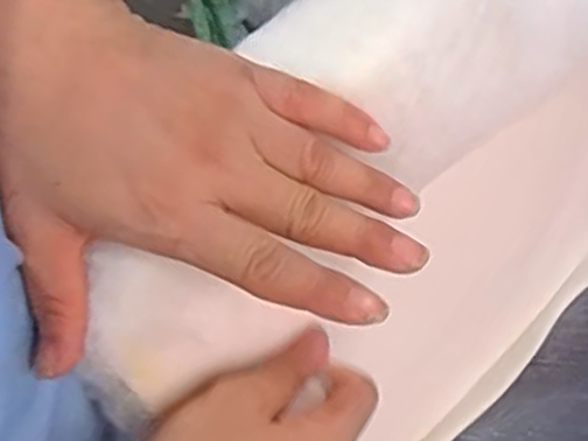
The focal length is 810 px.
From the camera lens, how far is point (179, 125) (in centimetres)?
32.3

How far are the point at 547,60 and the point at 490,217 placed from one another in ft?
0.78

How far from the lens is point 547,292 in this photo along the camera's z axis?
0.69 m

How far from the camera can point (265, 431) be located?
384mm

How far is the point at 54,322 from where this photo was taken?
1.122ft

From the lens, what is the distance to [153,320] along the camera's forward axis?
1.124 ft

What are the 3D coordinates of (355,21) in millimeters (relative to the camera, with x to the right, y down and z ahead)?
(29, -90, 366)

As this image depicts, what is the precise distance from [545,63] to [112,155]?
188 mm

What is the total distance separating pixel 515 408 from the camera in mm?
668

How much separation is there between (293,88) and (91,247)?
0.10 m

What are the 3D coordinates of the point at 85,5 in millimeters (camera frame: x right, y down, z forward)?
(-76, -81, 324)

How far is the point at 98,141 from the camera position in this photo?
0.32m

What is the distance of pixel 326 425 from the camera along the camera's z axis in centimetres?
39.6

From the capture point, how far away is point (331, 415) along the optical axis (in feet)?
1.31

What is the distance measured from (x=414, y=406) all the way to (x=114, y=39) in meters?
0.39

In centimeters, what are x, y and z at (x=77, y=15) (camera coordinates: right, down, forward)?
(-7.8, -7.6, 32.0)
